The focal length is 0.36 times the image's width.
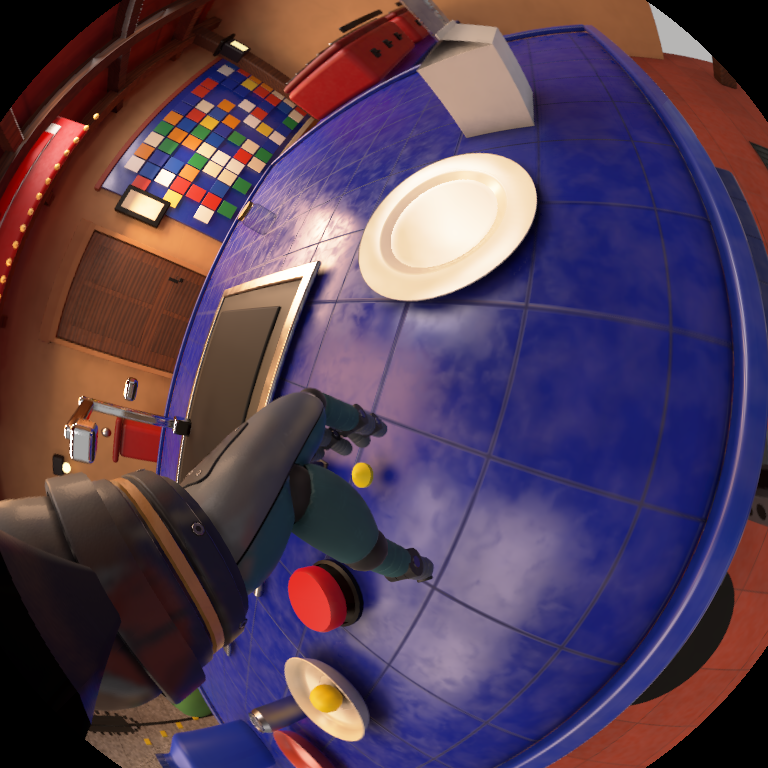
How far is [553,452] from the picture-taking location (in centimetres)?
21.6

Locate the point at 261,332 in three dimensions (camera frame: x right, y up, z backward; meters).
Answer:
(-0.286, 0.120, -0.604)

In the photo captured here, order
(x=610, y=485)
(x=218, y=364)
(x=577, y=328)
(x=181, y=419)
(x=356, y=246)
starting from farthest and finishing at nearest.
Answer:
(x=181, y=419), (x=218, y=364), (x=356, y=246), (x=577, y=328), (x=610, y=485)

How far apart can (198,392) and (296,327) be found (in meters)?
0.639

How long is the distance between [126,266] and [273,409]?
355.3 cm

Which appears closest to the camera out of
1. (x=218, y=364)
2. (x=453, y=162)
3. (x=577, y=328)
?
(x=577, y=328)

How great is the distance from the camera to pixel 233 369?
2.204ft

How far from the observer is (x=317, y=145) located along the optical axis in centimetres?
97.5

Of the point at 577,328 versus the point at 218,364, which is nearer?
the point at 577,328

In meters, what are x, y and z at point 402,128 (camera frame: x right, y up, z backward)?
(0.050, 0.691, -0.534)

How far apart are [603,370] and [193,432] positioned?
1.109 m

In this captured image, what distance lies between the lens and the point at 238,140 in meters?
2.338

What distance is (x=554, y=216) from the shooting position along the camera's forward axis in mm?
254

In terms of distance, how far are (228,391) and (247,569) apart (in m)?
0.710

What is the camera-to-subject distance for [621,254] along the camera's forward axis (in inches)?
7.80

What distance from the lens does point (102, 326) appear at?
1.879m

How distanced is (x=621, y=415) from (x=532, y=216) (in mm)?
238

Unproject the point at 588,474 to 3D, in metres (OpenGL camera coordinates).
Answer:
(0.179, -0.079, -0.190)

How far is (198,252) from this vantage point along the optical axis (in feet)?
8.550

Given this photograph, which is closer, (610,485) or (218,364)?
(610,485)

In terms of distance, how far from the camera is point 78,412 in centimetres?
45.9

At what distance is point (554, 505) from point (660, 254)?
0.282m

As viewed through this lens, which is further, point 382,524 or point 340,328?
point 340,328
